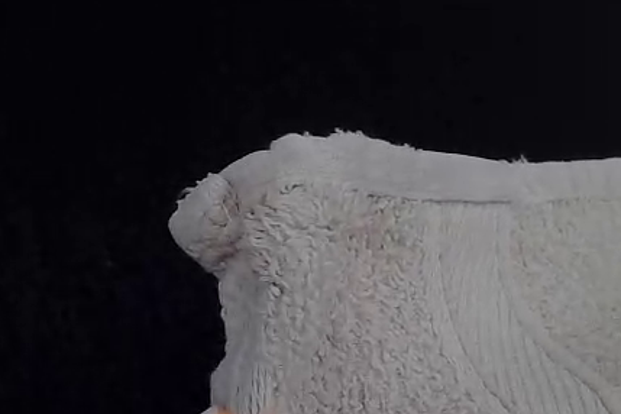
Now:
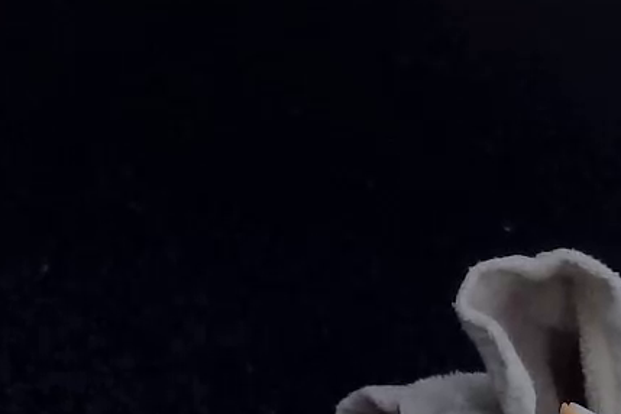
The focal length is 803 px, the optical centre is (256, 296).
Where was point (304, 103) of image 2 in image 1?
out of view
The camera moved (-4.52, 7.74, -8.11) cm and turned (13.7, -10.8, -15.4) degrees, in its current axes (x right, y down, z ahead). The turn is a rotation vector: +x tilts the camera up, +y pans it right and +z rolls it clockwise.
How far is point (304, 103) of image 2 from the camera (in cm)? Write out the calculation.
Match in image 1: out of view, so can't triangulate
Depth by eye ~ 31.1 cm
